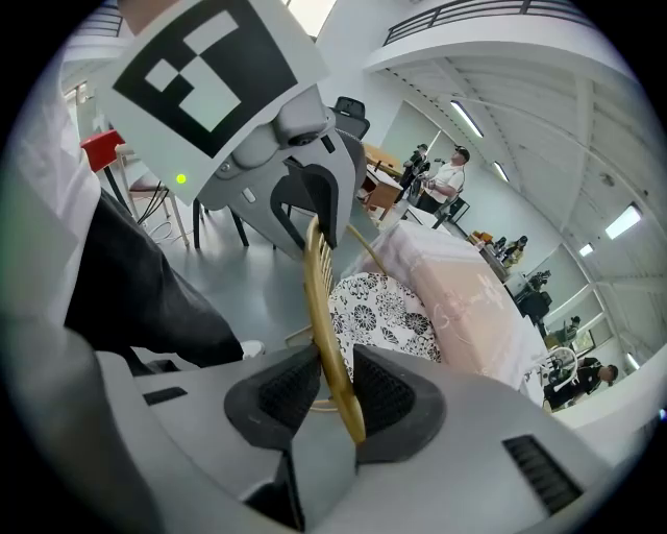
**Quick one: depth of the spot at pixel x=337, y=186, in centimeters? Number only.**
12.2

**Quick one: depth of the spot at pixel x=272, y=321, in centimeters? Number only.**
76.1

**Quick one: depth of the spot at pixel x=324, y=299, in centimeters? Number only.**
12.2

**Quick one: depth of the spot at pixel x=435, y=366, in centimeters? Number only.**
6.4

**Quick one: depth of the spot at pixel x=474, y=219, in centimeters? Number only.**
398.0

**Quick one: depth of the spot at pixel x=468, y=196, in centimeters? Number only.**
405.4

